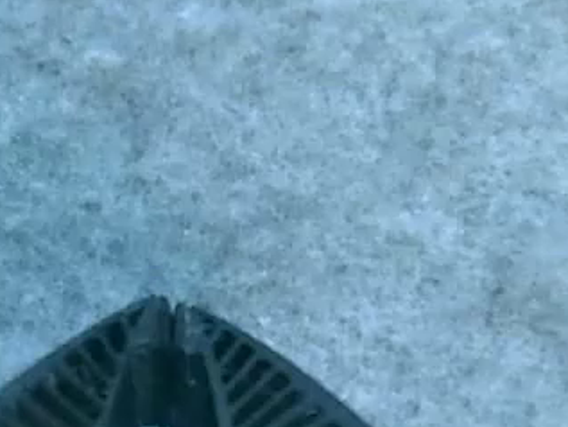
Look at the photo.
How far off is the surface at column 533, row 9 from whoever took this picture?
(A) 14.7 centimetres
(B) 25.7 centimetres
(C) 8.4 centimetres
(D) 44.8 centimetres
A
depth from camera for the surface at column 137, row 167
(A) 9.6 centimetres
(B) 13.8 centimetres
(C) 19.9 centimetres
B
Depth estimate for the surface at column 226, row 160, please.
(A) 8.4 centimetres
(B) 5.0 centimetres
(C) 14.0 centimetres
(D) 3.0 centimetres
C
